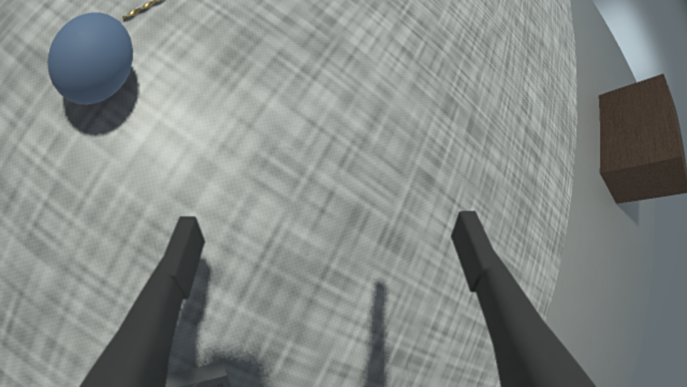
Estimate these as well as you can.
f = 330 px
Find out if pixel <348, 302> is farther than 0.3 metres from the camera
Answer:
No
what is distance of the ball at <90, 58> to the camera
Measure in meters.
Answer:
0.090 metres
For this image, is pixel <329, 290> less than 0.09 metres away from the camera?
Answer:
No
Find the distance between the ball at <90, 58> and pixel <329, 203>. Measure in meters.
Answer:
0.128 metres
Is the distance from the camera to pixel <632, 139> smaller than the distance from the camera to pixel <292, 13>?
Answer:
No
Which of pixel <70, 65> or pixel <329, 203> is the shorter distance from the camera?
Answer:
Pixel <70, 65>
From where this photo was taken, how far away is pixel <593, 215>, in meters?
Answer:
1.688 metres
